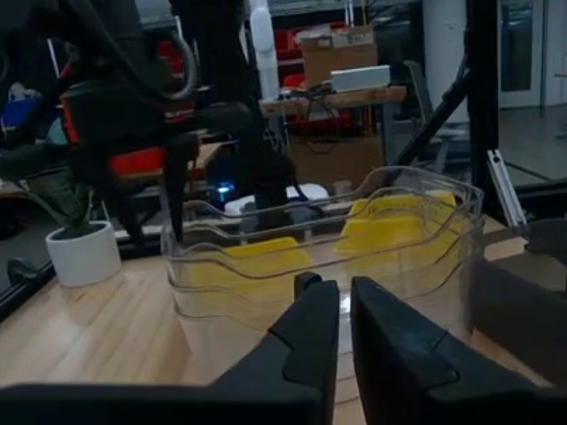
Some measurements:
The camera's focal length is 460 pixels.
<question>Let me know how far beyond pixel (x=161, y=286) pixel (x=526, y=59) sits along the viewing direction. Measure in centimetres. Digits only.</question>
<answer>418</answer>
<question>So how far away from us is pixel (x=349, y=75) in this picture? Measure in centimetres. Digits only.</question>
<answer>227</answer>
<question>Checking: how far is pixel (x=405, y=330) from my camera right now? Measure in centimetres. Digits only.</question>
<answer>8</answer>
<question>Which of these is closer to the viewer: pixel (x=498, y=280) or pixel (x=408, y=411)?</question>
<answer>pixel (x=408, y=411)</answer>
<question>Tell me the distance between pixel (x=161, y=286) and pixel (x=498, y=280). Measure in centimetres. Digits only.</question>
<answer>44</answer>
